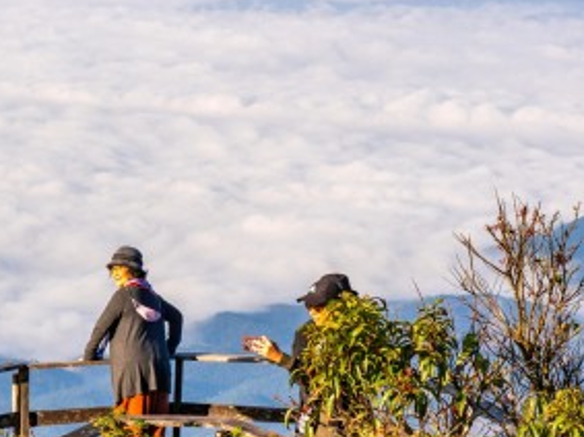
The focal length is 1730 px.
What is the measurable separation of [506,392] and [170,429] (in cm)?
384

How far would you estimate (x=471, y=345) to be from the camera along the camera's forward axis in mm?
7868

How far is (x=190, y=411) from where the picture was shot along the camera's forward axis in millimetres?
11395

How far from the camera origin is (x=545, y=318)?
8213 mm

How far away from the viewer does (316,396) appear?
8034mm

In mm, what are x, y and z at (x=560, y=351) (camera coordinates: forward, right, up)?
(8255, 1271, -632)

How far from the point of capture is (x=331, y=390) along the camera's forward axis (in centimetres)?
796

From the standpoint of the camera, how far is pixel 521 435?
23.9 feet

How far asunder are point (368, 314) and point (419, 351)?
0.29 meters

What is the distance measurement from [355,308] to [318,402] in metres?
0.55

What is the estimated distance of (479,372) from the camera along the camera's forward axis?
793 cm

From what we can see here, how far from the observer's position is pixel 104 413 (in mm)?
10693

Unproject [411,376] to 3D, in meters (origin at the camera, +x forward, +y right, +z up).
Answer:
(7.75, 0.53, -0.71)

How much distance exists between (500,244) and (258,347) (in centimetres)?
266

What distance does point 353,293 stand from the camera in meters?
8.24

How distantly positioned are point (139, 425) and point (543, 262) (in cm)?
302

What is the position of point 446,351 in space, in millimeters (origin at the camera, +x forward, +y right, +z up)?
(7915, 705, -607)

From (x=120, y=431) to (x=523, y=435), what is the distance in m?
3.30
